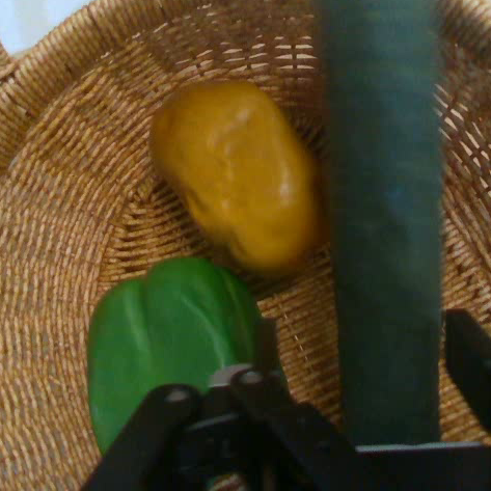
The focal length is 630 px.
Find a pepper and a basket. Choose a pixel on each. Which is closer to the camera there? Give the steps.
Pepper: pixel (171, 325), depth ≈ 22.5 cm
Basket: pixel (54, 210), depth ≈ 27.8 cm
Depths: 22.5 < 27.8
Closer: pepper
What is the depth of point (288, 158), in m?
0.226
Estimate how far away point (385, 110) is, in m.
0.167
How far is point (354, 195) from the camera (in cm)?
17.6
